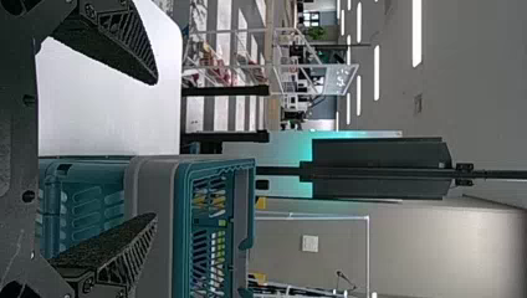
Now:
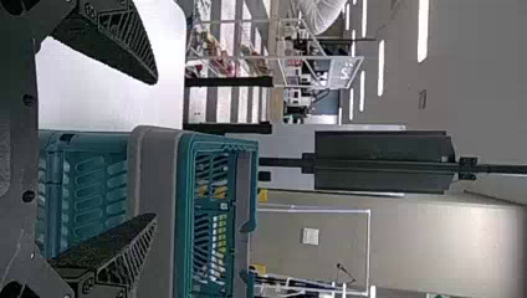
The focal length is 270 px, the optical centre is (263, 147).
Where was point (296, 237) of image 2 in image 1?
[295, 245]
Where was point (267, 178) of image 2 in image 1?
[265, 186]
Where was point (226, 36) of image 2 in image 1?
[222, 45]
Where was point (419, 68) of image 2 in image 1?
[414, 73]
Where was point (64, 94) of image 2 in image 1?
[60, 119]
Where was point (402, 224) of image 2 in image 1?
[401, 229]
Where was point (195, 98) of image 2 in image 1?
[192, 107]
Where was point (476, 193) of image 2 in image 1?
[475, 196]
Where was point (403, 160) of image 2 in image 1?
[400, 167]
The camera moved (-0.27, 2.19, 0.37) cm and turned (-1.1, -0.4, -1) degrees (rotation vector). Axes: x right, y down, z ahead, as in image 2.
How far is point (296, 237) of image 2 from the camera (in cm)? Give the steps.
In image 1: (295, 245)
Lens distortion: small
Corrected for the turn = (295, 245) rotated by (1.1, 0.4, 1) degrees = (295, 240)
Parallax in y = 240 − 237 = 3 px, too small to triangulate
Estimated depth ≈ 217.2 cm
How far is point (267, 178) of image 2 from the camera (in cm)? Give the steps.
In image 1: (265, 186)
Lens distortion: small
Corrected for the turn = (265, 186) rotated by (1.1, 0.4, 1) degrees = (266, 181)
Parallax in y = 181 − 178 = 3 px, too small to triangulate
Estimated depth ≈ 174.1 cm
